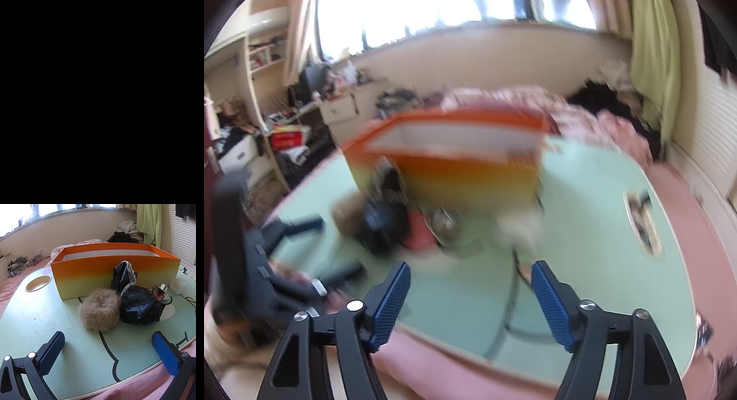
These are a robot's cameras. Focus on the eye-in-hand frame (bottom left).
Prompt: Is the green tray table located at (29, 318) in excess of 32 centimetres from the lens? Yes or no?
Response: No

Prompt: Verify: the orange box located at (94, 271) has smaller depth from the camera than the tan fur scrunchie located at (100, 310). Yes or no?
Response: No

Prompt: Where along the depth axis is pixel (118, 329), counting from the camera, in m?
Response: Roughly 0.124 metres from the viewpoint.

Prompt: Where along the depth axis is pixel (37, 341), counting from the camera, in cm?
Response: Estimated at 11.5 centimetres.

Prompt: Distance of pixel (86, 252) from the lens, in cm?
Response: 23.5 centimetres from the camera.

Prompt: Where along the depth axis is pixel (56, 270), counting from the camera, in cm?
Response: Approximately 13.9 centimetres.

